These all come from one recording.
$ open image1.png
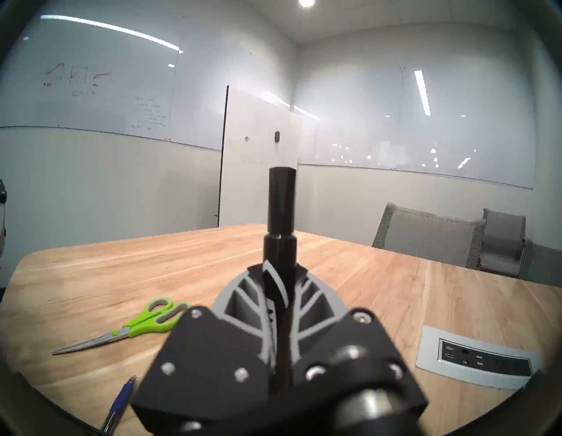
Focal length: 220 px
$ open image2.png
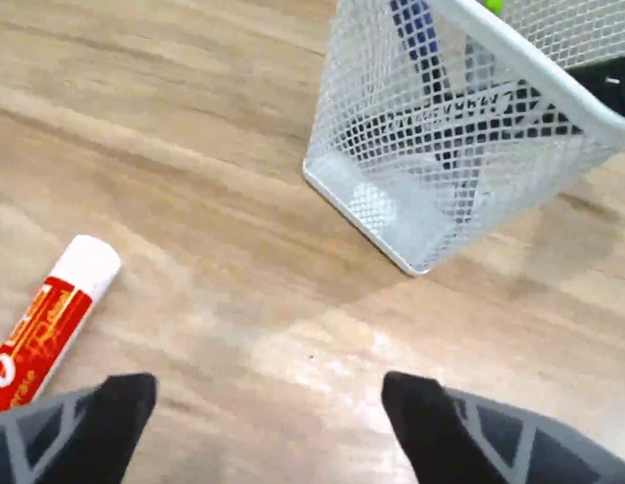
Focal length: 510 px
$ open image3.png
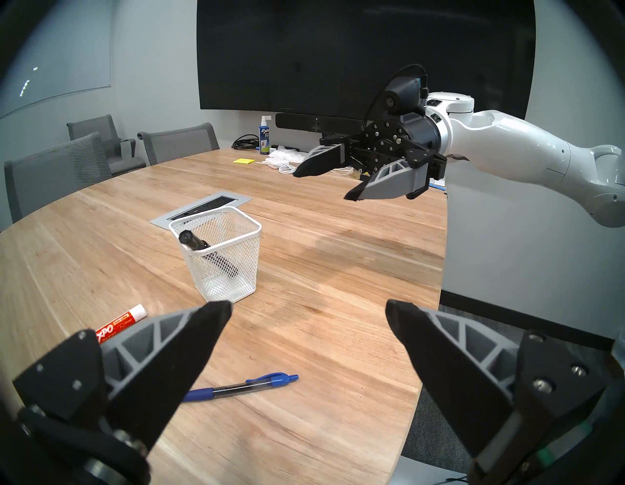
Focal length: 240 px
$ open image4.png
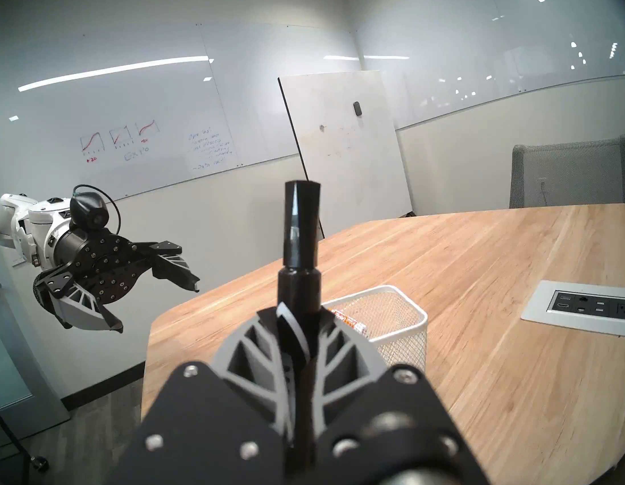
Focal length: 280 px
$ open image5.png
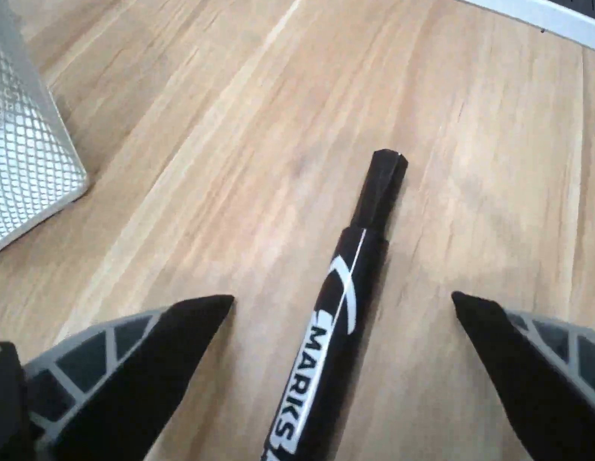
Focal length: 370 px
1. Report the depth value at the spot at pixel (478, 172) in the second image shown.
about 15 cm
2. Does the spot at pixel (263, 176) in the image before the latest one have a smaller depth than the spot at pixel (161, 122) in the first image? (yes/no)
no
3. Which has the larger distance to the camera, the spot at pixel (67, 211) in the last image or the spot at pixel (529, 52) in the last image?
the spot at pixel (529, 52) in the last image
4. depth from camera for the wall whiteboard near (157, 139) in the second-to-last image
about 178 cm
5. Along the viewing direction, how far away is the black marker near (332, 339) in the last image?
about 11 cm
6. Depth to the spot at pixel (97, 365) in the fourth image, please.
about 163 cm
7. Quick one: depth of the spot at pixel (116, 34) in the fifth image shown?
about 19 cm
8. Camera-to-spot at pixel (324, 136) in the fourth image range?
about 232 cm
